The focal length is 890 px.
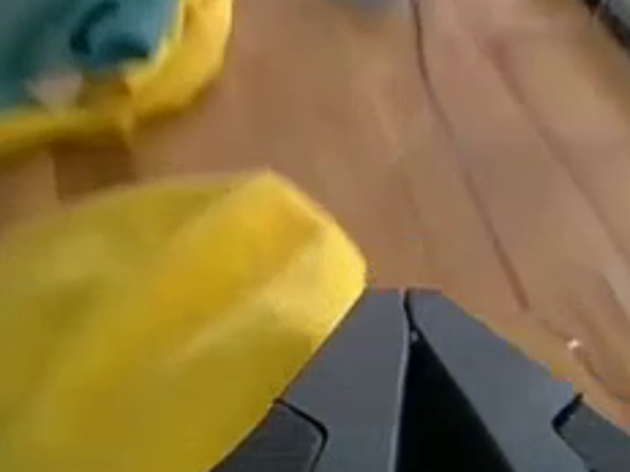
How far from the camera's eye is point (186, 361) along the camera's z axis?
27.7 centimetres

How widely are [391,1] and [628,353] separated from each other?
281mm

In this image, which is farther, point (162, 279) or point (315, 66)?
point (315, 66)

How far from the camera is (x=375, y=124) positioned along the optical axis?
50.2 cm

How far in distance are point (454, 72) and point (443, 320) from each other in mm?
464

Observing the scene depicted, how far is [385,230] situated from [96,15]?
7.18 inches

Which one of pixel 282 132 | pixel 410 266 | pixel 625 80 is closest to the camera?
pixel 410 266

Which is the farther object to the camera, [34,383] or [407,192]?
[407,192]

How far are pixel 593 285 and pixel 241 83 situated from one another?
225 millimetres

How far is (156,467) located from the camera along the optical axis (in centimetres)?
26.5

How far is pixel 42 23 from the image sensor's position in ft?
1.441

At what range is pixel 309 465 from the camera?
6.5 cm

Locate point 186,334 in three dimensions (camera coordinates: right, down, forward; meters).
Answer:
(-0.041, 0.031, 0.288)

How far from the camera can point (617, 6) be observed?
0.595m

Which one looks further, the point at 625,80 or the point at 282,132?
the point at 625,80

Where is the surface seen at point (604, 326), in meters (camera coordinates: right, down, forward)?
(0.137, 0.042, 0.422)

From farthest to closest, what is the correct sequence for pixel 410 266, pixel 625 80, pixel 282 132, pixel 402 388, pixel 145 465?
1. pixel 625 80
2. pixel 282 132
3. pixel 410 266
4. pixel 145 465
5. pixel 402 388

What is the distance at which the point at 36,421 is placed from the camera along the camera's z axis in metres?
0.276

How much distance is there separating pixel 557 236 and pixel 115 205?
0.236 meters

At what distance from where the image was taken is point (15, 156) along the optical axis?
454mm

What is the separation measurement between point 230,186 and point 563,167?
0.795 feet

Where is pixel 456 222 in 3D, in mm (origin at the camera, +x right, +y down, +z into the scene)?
(73, -8, 457)

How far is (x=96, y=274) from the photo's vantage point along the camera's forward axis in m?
0.309
